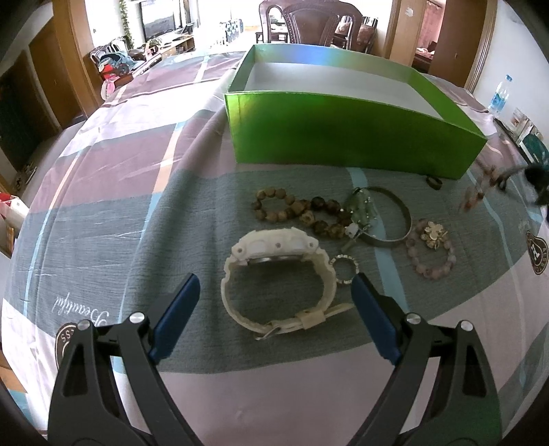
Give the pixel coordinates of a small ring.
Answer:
(345, 269)

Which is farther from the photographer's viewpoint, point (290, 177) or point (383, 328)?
point (290, 177)

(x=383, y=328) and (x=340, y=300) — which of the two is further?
(x=340, y=300)

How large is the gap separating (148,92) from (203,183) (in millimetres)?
327

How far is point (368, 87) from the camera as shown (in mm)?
284

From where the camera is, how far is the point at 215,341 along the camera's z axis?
111mm

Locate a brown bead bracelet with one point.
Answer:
(298, 213)

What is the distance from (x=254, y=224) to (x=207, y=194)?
5.1 centimetres

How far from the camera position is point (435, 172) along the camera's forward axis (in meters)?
0.185

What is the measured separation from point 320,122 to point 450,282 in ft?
0.574

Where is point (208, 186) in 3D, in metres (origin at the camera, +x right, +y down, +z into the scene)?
(-0.058, -0.028, 0.177)

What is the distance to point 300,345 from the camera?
11.1 cm

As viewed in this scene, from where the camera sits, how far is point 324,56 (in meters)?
0.248

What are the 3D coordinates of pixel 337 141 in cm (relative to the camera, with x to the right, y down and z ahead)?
(5.3, -6.5, 16.5)

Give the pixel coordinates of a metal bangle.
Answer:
(394, 219)

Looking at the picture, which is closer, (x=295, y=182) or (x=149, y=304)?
(x=149, y=304)

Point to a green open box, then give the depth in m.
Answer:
(343, 137), 0.161 m

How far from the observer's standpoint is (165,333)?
65 millimetres

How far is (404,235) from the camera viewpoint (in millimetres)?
152

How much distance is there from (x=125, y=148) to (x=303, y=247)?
0.851 ft

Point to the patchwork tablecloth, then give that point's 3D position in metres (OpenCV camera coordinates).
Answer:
(137, 205), at (-0.128, -0.012, 0.167)

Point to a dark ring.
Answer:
[433,181]

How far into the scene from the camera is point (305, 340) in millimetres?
113
